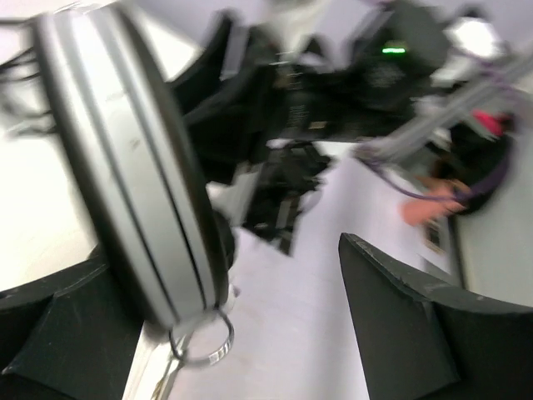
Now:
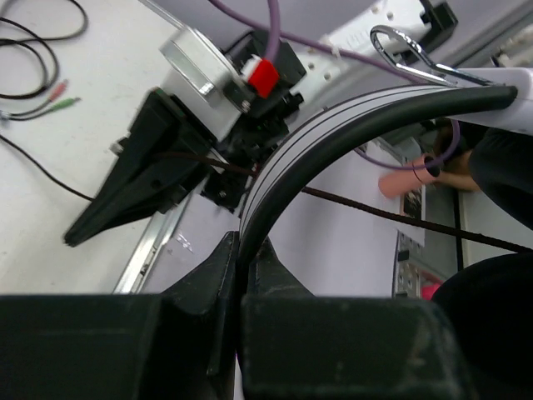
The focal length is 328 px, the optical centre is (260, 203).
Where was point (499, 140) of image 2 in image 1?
moved
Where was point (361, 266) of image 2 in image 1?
hidden
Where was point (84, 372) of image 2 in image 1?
on the gripper
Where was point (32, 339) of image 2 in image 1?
on the gripper
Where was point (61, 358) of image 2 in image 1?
on the gripper
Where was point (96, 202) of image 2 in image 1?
moved
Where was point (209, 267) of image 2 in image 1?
on the gripper
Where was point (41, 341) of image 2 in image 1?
on the gripper
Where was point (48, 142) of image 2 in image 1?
hidden
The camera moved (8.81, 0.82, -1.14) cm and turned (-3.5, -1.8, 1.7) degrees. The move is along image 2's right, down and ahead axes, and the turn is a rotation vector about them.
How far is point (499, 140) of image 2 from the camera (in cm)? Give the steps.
Same point in image 1: it moved, so can't triangulate
Depth ≈ 12.7 cm
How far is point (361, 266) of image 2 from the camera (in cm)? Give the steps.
Same point in image 1: hidden, so can't triangulate
Depth ≈ 71.4 cm
